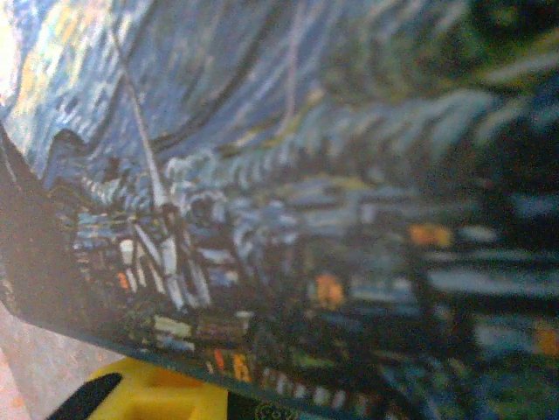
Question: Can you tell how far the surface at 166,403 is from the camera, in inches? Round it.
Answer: 2 in

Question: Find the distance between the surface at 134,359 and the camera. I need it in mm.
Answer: 68 mm

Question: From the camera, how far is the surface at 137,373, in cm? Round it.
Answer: 6 cm

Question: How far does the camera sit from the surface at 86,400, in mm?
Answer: 55 mm

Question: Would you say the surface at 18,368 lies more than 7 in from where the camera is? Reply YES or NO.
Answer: YES

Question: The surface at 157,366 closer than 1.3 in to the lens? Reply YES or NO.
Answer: NO

